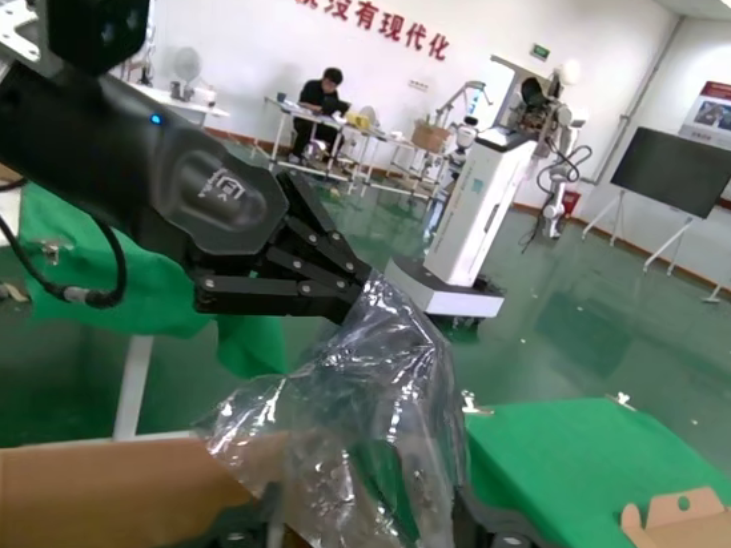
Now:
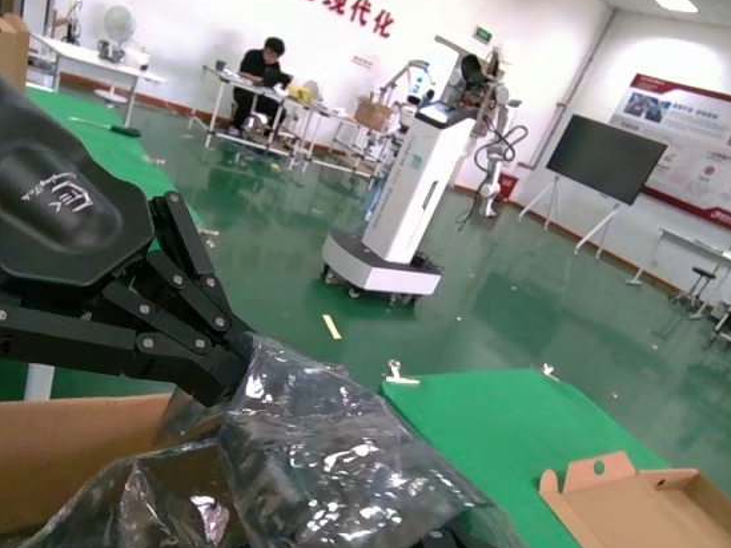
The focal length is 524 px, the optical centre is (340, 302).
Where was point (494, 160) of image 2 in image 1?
[557, 181]
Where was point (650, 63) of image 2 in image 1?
[722, 69]
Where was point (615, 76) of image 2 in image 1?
[684, 85]
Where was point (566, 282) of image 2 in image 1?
[636, 301]
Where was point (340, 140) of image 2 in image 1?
[397, 163]
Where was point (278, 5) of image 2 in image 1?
[336, 36]
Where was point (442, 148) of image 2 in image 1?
[504, 171]
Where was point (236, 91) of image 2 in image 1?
[296, 120]
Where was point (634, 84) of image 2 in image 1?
[705, 92]
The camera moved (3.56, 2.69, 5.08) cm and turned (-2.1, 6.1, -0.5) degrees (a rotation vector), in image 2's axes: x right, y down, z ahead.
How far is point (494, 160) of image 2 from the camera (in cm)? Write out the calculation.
Same point in image 1: (557, 181)
Lens distortion: small
Without the rotation = (557, 181) rotated by (2.1, -6.1, 0.5) degrees = (497, 167)
Parallax in y = 167 − 160 = 7 px, too small to triangulate
Estimated depth ≈ 300.7 cm
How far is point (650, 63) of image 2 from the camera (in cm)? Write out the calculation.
Same point in image 1: (722, 69)
Lens distortion: small
Without the rotation = (722, 69) rotated by (2.1, -6.1, 0.5) degrees = (650, 65)
Parallax in y = 65 − 63 = 2 px, too small to triangulate
Estimated depth ≈ 722.6 cm
